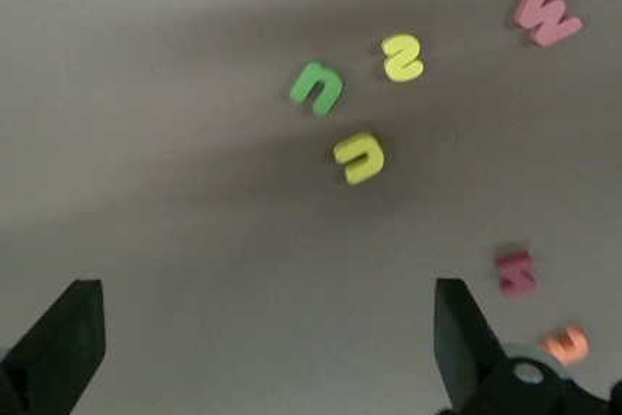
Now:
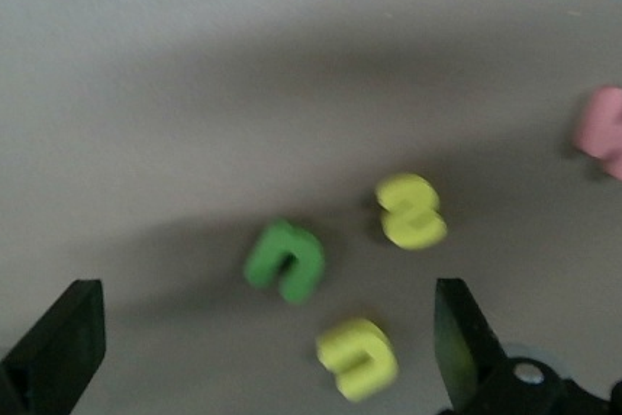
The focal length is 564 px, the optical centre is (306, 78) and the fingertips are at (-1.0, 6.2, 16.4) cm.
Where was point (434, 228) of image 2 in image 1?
[416, 68]
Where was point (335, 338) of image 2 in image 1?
[347, 143]
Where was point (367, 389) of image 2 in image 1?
[366, 176]
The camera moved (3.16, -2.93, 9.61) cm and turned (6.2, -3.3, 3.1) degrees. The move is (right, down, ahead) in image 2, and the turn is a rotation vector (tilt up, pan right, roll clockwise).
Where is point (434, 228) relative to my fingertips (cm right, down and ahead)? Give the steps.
In image 1: (416, 68)
Lens distortion: small
Corrected for the turn = (416, 68) rotated by (-6.2, 3.3, -3.1) degrees = (452, 122)
Disparity in y = 122 - 228 = -106 px
Pixels from centre = 122 - 78 = 44 px
Depth = (focal length * move down - pixels from centre * move ahead) / disparity = (564 * (-2.93) - 44 * 9.61) / (-106) = (-1652.52 - 422.84) / (-106) = -2075.36 / (-106) = 19.6 cm
Right of the camera = (x - centre x) * depth / focal length = (434 - 306) * 19.6 / 564 = 4.4 cm
Down from the camera = (y - centre y) * depth / focal length = (228 - 78) * 19.6 / 564 = 5.2 cm
Offset = (right, down, depth) - fingertips = (4.4, 5.2, 19.6) - (-1.0, 6.2, 16.4) = (5.4, -1.0, 3.2) cm
Between the fingers? no
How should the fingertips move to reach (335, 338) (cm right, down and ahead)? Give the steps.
In image 1: (347, 143)
Lens distortion: small
Corrected for the turn = (347, 143) rotated by (-6.2, 3.3, -3.1) degrees = (386, 203)
Disparity in y = 203 - 338 = -135 px
Pixels from centre = 203 - 78 = 125 px
Depth = (focal length * move down - pixels from centre * move ahead) / disparity = (564 * (-2.93) - 125 * 9.61) / (-135) = (-1652.52 - 1201.25) / (-135) = -2853.77 / (-135) = 21.1 cm
Right of the camera = (x - centre x) * depth / focal length = (335 - 306) * 21.1 / 564 = 1.1 cm
Down from the camera = (y - centre y) * depth / focal length = (338 - 78) * 21.1 / 564 = 9.7 cm
Offset = (right, down, depth) - fingertips = (1.1, 9.7, 21.1) - (-1.0, 6.2, 16.4) = (2.1, 3.5, 4.7) cm
Between the fingers? no
